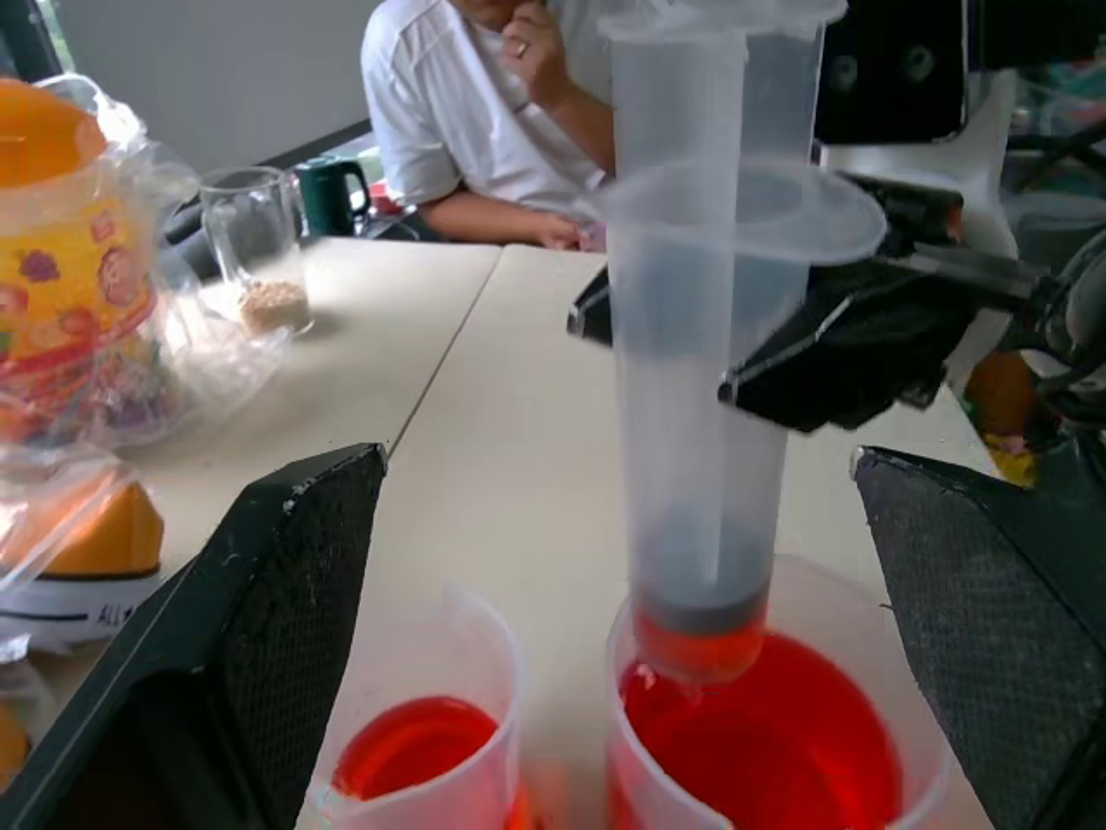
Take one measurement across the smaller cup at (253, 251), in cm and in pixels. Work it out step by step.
Actual size ≈ 6.3 cm
Opposite edges: (217, 255), (297, 247)
Size in the image = sqrt((297 - 217)^2 + (255 - 247)^2) = 80 px
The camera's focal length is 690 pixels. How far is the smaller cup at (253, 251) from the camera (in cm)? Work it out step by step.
Depth = focal length * actual size / size in the image = 690 * 6.3 / 80 = 54.3 cm
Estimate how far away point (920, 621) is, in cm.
8.1
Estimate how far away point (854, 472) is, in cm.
10.1
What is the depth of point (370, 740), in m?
0.237
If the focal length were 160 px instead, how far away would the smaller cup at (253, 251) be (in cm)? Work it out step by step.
Depth = focal length * actual size / size in the image = 160 * 6.3 / 80 = 12.6 cm
